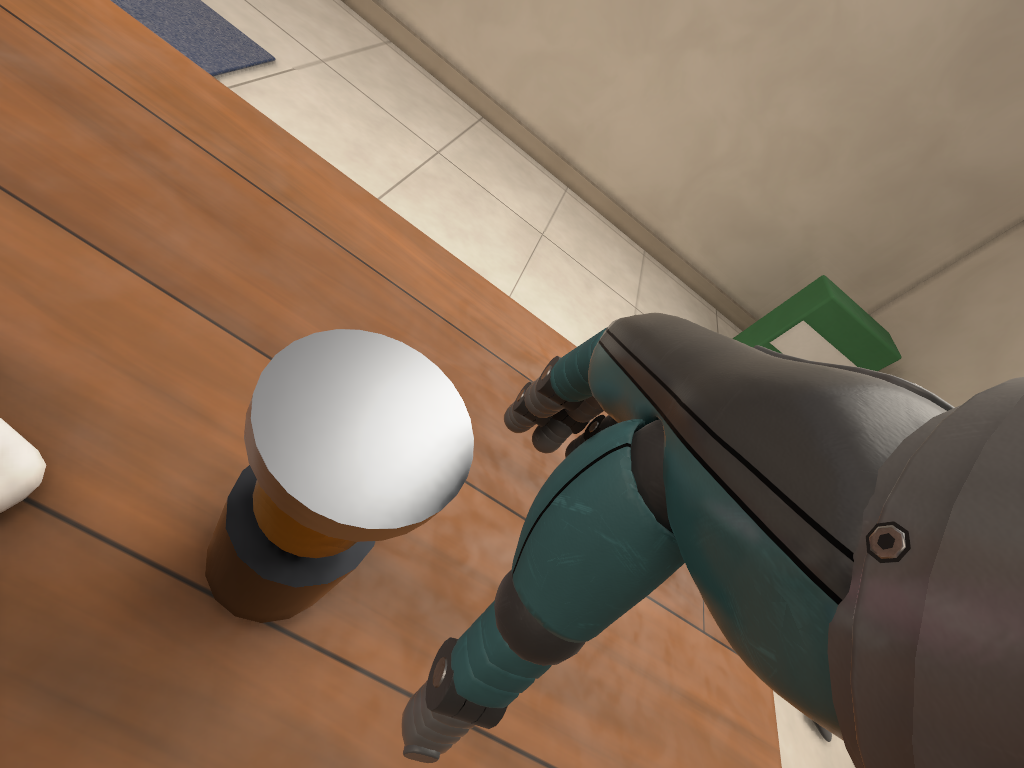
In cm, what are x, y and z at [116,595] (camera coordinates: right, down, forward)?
(-18.6, 9.9, 22.7)

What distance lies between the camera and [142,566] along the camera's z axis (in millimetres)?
238

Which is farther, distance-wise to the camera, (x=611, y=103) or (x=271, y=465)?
(x=611, y=103)

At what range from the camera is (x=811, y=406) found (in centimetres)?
6.4

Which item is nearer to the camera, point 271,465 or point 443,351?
point 271,465

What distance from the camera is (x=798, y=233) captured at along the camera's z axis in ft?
8.76

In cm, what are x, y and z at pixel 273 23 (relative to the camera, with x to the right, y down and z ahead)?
(-100.3, -151.5, 203.5)

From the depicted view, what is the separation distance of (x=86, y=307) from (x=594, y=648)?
1.307 feet

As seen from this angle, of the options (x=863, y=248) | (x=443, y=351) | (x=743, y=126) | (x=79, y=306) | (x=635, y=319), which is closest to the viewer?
(x=635, y=319)

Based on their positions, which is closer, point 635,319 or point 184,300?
point 635,319

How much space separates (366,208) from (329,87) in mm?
1953

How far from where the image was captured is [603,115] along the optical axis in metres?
2.56

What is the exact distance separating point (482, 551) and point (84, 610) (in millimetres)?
214

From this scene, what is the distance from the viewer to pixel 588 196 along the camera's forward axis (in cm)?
280.6

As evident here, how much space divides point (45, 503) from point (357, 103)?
2253 mm

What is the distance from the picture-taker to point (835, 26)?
210.0 centimetres

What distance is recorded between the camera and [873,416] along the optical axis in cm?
6.1

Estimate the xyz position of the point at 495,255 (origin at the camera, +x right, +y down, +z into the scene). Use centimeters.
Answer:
(-6.8, -53.2, 200.5)

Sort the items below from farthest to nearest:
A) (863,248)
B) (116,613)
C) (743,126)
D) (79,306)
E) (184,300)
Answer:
(863,248)
(743,126)
(184,300)
(79,306)
(116,613)

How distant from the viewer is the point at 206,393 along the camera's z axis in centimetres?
29.9

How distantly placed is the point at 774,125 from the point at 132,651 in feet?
9.72

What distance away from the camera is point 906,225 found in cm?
250.9

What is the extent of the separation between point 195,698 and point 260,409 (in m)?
0.17
